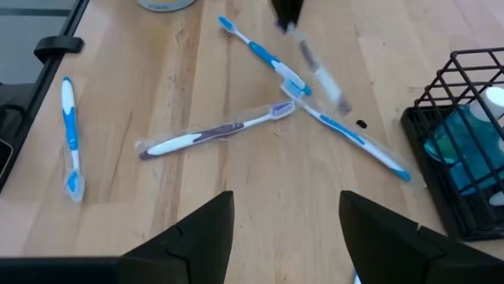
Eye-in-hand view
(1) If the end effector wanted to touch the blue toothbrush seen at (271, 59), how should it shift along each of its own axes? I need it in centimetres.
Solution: 0.4 right, 4.5 up, 29.5 forward
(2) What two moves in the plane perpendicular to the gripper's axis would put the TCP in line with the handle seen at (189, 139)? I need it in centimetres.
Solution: 9.1 left, 3.8 down
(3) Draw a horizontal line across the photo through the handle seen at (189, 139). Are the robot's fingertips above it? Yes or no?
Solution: no
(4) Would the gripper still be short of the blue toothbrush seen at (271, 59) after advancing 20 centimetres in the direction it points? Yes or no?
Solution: yes
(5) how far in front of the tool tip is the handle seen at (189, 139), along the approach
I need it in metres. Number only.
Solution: 0.201
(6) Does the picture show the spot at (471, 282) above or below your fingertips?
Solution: below
